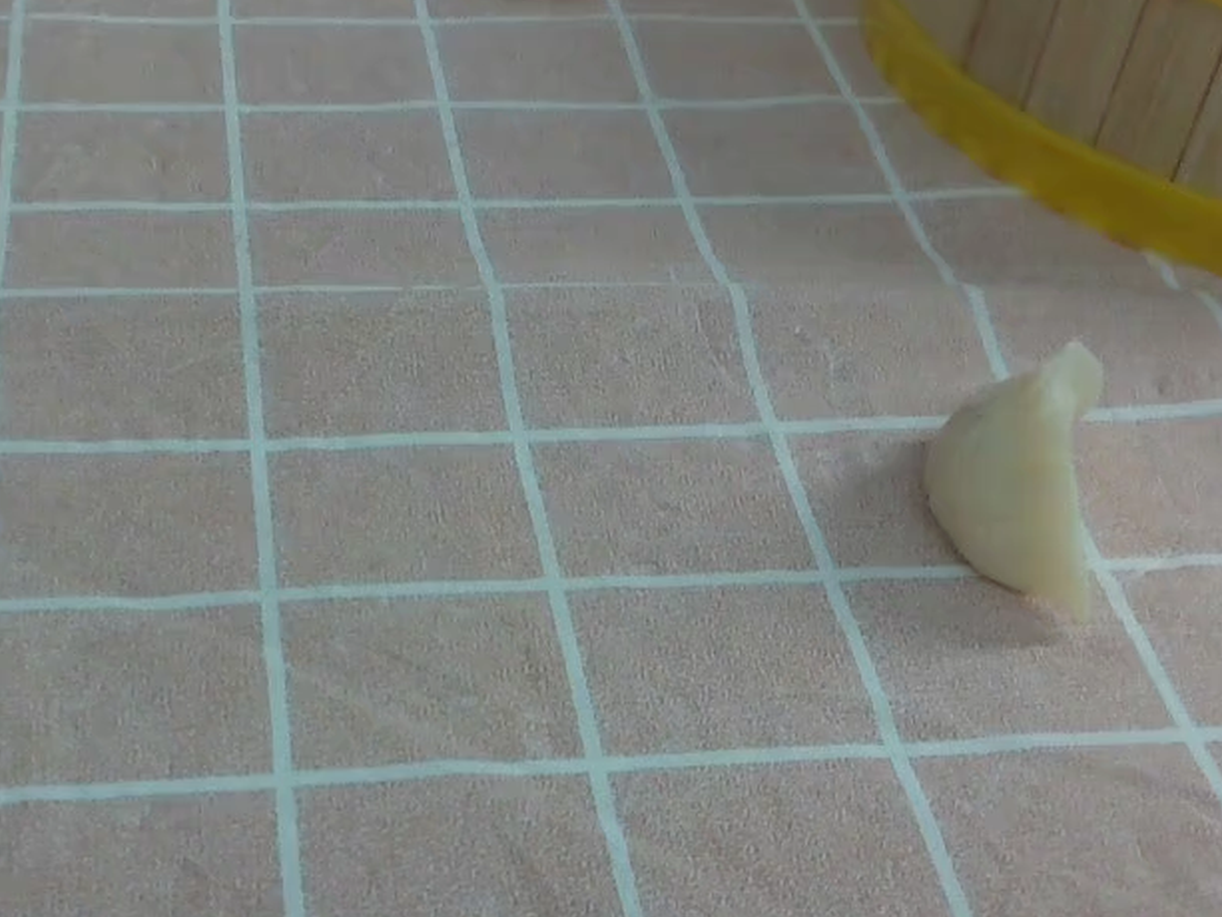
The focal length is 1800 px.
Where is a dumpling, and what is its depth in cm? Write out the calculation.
Pixel: (1013, 489)
Endpoints: (924, 475), (1077, 481)
Size in pixels = sqrt((1077 - 924)^2 + (481 - 475)^2) = 153 px
Actual size ≈ 2.6 cm
Depth = focal length * actual size / size in pixels = 1800 * 2.6 / 153 = 30.6 cm
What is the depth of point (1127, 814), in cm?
27.6
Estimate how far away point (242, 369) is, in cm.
34.2
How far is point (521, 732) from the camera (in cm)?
28.2
